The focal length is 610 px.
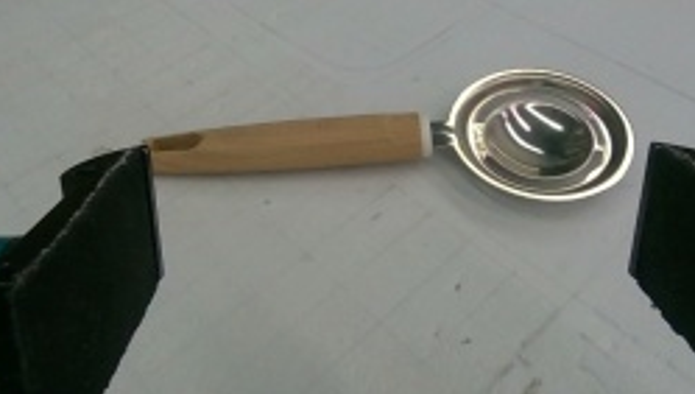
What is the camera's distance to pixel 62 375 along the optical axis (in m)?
0.070

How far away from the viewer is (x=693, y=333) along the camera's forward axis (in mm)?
87

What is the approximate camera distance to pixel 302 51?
30.6 centimetres

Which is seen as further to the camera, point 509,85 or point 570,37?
point 570,37

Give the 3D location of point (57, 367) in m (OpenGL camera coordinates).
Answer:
(-0.033, -0.019, -0.069)

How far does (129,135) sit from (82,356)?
0.212 m

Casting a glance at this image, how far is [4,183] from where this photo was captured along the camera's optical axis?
0.253m

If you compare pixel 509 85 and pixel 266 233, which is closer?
pixel 266 233

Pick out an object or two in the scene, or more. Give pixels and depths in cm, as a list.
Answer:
- spoon (411, 143): 24.3 cm

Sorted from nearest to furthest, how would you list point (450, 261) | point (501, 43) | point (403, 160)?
1. point (450, 261)
2. point (403, 160)
3. point (501, 43)

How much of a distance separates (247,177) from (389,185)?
0.195ft

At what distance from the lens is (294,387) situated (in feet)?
0.623

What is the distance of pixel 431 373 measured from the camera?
0.193 m

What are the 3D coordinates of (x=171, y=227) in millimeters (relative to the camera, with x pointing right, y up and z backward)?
(-68, -12, -234)

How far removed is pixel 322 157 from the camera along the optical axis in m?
0.245

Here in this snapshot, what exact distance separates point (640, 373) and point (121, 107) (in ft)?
0.778

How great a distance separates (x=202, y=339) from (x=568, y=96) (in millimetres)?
177

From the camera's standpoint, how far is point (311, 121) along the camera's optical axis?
0.247m
